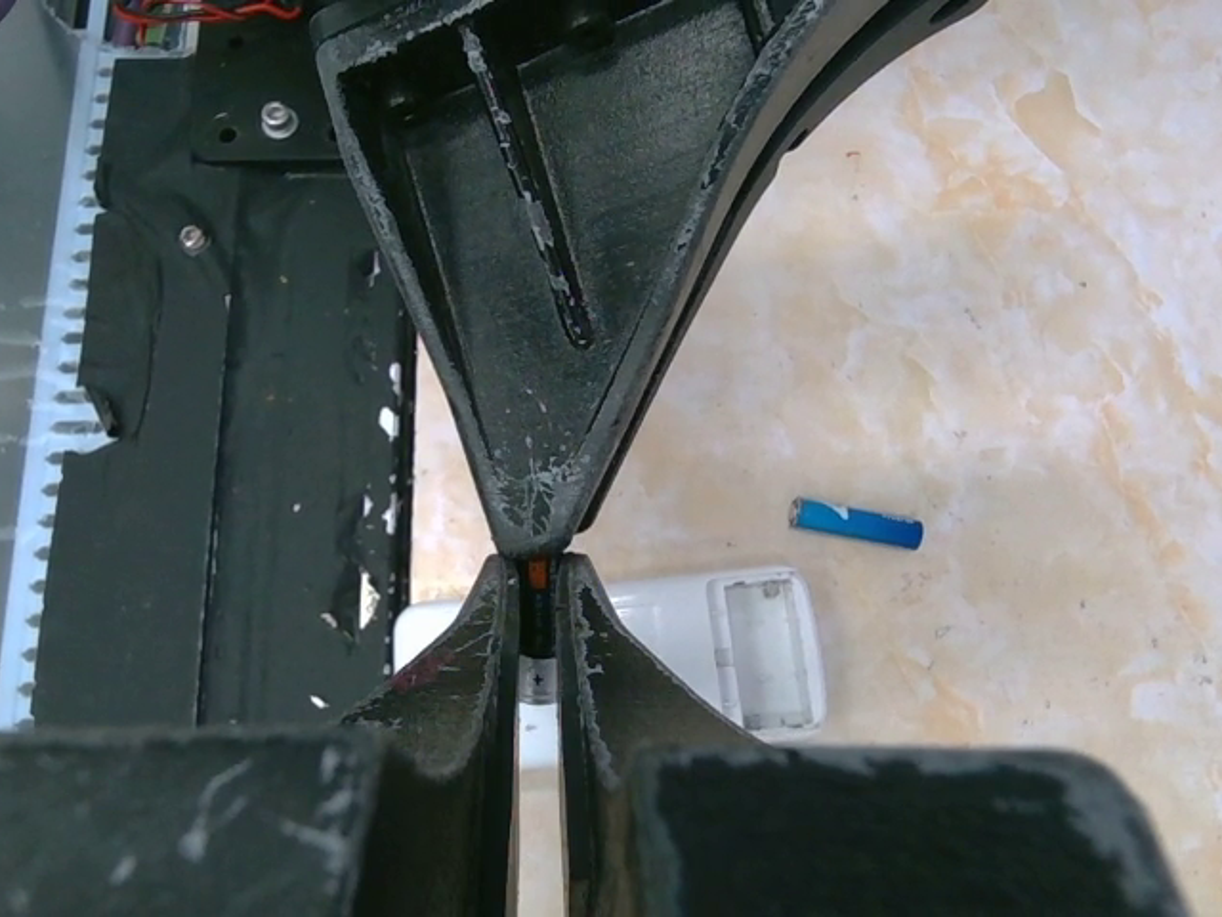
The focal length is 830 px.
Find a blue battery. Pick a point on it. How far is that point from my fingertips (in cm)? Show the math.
Where the fingertips would meet: at (545, 578), depth ≈ 14.9 cm
Blue battery: at (818, 516), depth ≈ 27.4 cm
Ahead = object depth − fingertip depth = 27.4 − 14.9 = 12.5 cm
Right of the fingertips ≈ 8.7 cm
Down from the fingertips ≈ -0.3 cm
Total distance = √(ahead² + right² + down²) = √(12.5² + 8.7² + (-0.3)²) = 15.2 cm
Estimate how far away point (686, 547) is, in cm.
28.0
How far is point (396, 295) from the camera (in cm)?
29.9
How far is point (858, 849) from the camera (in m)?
0.03
